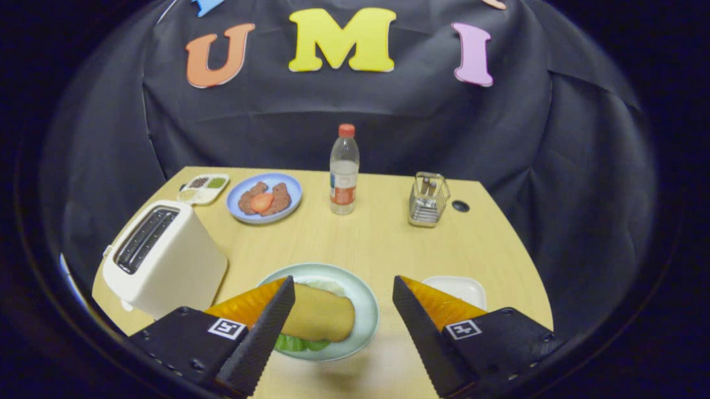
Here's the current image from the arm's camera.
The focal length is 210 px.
How much is the distance from the spot at (301,147) to the can at pixel (265,273) in centimeters? (Use "N/A" if it's out of view.)
N/A

At which pixel can you see the pale green plate, and how far away, in centimeters? (Use "N/A" if it's out of view.)
(366,315), 27.8 centimeters

Point to a blue plate. (Use "N/A" if it's out of view.)
(263,197)

Along the viewing direction, how far away is the spot at (509,218) in centimeters?
82.9

Give a pixel on a small condiment dish, and its distance along the optical axis in centimeters. (Use "N/A" if it's out of view.)
(203,187), 50.2 centimeters

